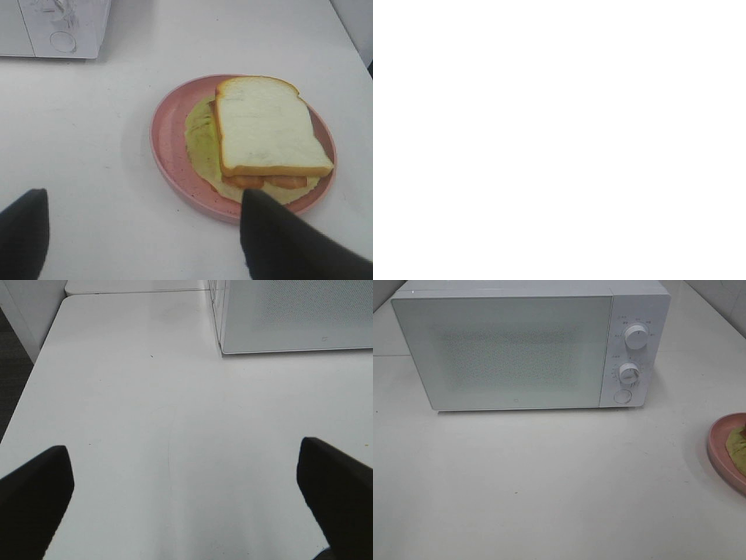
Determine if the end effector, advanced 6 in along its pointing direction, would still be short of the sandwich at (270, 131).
yes
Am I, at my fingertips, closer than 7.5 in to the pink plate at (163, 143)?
no
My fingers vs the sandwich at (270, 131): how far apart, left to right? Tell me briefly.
Close to 5.5 in right.
